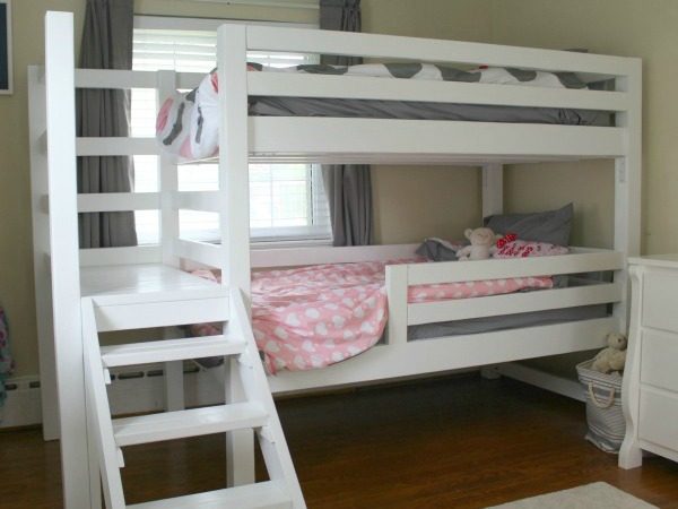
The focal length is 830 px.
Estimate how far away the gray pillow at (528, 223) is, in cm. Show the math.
Edges: (484, 225), (573, 212)
Real size ~ 39.9 cm
Size in pixels = sqrt((573 - 484)**2 + (225 - 212)**2) = 90 px
Depth = focal length * real size / size in pixels = 830 * 39.9 / 90 = 368.0 cm
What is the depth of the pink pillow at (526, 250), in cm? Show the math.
Edges: (494, 250), (568, 249)
Real size ~ 31.3 cm
Size in pixels = sqrt((568 - 494)**2 + (250 - 249)**2) = 74 px
Depth = focal length * real size / size in pixels = 830 * 31.3 / 74 = 351.1 cm
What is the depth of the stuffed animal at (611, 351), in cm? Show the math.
Edges: (609, 334), (609, 373)
Real size ~ 14.9 cm
Size in pixels = 373 - 334 = 39 px
Depth = focal length * real size / size in pixels = 830 * 14.9 / 39 = 317.1 cm
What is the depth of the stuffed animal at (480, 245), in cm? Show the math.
Edges: (457, 251), (496, 251)
Real size ~ 17.1 cm
Size in pixels = 496 - 457 = 39 px
Depth = focal length * real size / size in pixels = 830 * 17.1 / 39 = 363.9 cm
